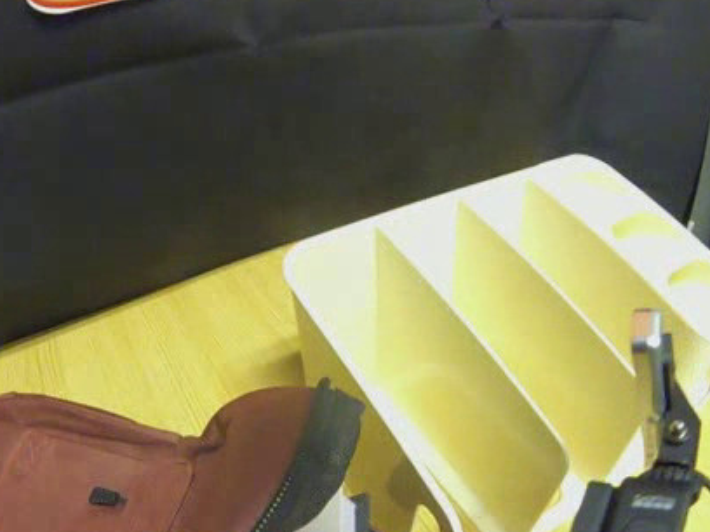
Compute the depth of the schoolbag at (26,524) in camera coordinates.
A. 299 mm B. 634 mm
A. 299 mm
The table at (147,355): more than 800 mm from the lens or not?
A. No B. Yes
A. No
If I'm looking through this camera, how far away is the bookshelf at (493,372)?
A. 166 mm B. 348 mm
B. 348 mm
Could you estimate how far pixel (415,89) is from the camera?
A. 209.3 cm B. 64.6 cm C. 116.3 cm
B. 64.6 cm
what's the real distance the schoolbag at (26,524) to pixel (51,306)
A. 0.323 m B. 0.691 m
A. 0.323 m
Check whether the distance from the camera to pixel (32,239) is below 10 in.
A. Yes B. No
B. No
